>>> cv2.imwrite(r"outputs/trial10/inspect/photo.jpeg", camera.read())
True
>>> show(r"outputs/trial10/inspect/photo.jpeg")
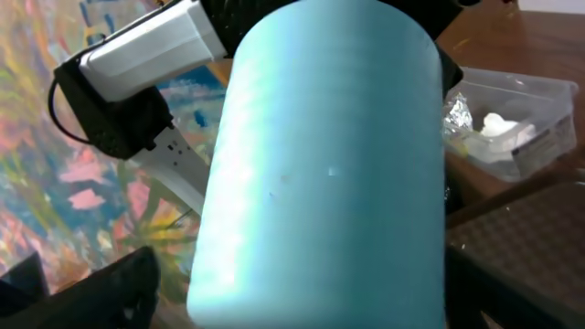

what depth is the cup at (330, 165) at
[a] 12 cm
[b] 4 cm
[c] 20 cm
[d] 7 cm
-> [d] 7 cm
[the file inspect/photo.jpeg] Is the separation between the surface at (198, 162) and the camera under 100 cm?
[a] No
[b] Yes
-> [b] Yes
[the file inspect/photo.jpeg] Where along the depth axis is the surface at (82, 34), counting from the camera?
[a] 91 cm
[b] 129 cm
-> [a] 91 cm
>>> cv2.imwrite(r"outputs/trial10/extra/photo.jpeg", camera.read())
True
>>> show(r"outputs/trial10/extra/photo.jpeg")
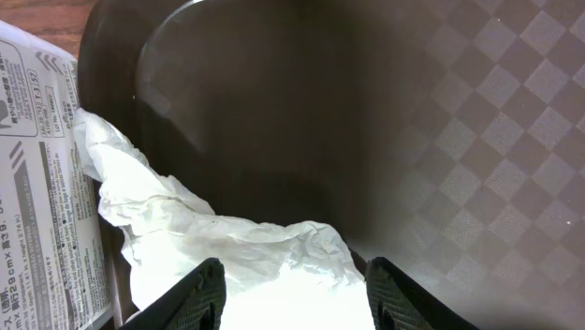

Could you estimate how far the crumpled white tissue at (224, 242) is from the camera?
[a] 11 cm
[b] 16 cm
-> [a] 11 cm
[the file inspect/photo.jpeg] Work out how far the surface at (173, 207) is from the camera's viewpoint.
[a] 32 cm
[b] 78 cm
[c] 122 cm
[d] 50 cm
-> [c] 122 cm
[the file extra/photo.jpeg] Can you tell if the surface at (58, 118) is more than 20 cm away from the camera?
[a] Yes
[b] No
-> [b] No
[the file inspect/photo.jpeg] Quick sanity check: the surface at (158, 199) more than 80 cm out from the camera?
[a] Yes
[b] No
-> [a] Yes
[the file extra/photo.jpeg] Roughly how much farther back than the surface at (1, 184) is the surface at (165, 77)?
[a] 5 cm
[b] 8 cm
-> [a] 5 cm
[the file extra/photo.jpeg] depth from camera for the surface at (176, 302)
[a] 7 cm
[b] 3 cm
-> [a] 7 cm
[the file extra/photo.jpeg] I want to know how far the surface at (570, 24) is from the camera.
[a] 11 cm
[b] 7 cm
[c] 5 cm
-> [a] 11 cm
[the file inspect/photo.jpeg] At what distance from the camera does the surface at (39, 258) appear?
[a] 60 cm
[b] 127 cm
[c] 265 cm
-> [b] 127 cm
